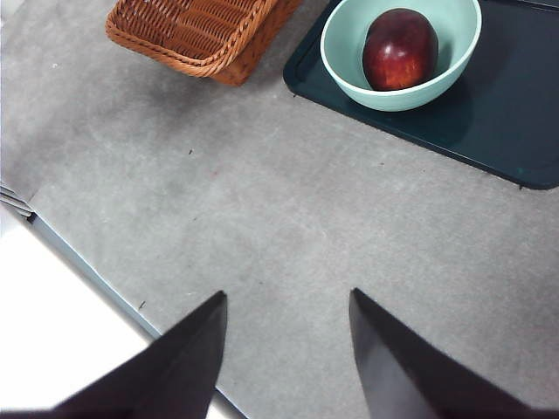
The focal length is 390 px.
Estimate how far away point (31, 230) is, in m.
0.446
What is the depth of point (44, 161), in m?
0.481
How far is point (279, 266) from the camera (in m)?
0.330
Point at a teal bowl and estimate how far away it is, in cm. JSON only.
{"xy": [345, 65], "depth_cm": 33.7}
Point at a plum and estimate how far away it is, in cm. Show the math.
Position in the image: (400, 50)
Edge pixels: (363, 50), (438, 50)
Apparent size = 438 - 363 = 75 px
Real size ≈ 5.6 cm
Distance from the camera = focal length · real size / apparent size = 390 · 5.6 / 75 = 29.1 cm
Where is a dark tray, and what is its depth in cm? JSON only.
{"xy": [498, 131], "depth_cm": 30.6}
